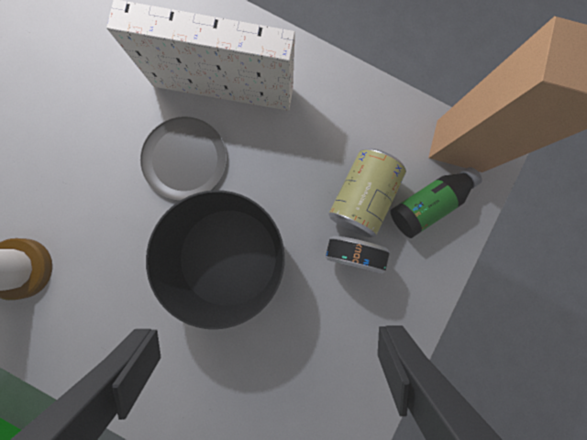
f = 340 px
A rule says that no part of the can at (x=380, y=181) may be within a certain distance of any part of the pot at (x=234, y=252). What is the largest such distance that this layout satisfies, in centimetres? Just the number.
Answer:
7.8
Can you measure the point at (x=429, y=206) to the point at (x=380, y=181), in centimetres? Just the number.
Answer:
8.4
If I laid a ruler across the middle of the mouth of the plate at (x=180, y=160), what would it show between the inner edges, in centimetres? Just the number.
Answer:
13.0
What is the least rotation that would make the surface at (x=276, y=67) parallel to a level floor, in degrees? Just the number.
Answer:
90
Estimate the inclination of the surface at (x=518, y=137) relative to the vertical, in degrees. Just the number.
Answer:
0
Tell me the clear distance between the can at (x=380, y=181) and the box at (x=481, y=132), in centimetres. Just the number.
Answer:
6.1
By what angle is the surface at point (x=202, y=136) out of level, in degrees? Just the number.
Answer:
2
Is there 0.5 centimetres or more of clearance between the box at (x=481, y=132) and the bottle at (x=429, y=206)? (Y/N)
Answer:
Y
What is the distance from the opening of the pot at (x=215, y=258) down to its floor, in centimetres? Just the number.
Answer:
9.2
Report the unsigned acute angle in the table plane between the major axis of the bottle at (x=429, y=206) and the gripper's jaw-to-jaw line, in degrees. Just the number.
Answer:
32
